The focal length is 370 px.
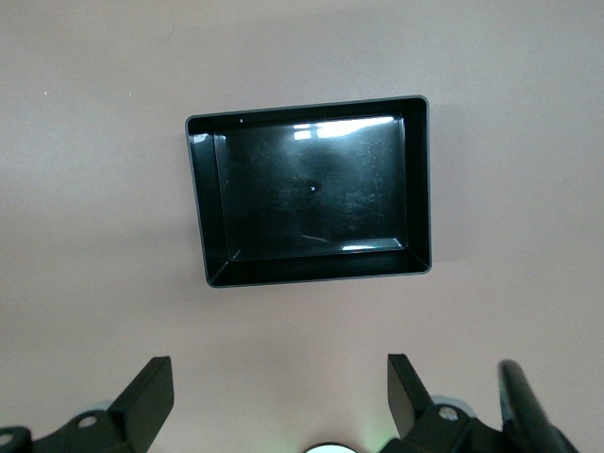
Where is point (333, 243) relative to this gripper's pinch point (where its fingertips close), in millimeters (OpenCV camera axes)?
(60, -33, 453)

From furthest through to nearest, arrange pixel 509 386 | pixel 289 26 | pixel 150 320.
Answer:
pixel 150 320, pixel 289 26, pixel 509 386

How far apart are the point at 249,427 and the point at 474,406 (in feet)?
1.380

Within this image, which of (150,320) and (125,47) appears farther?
(150,320)

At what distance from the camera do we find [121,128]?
1.946ft

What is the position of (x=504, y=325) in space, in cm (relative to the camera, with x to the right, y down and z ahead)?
(34.8, 16.9, 63.1)

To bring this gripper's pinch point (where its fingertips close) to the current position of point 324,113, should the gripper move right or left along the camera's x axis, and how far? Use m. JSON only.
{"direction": "right", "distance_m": 0.040}

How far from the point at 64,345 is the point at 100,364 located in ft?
0.244

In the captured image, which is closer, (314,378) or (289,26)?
(289,26)

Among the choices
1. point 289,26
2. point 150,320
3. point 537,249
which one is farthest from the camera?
point 150,320

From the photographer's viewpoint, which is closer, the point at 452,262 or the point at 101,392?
the point at 452,262

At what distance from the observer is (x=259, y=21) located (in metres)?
0.553

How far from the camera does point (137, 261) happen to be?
637mm

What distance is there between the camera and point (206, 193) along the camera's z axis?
21.36 inches

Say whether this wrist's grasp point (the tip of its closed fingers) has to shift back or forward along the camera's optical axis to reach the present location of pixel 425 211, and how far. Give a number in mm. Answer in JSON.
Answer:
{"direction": "forward", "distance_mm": 357}

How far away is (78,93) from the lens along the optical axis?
58.5 cm

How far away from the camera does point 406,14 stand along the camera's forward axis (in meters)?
0.543

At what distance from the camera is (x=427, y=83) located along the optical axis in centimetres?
56.1

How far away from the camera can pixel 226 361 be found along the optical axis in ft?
2.188

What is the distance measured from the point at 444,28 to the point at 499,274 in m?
0.403

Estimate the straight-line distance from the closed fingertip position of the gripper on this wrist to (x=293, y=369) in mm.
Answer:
539

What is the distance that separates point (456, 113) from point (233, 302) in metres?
0.483

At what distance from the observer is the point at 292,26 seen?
0.553 meters

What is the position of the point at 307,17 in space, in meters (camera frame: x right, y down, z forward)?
(0.004, -0.319, 0.549)

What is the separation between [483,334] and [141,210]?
630 mm

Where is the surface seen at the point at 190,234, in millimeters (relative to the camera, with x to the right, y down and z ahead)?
(-195, 11, 625)

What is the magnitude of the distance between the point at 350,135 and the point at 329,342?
359 mm
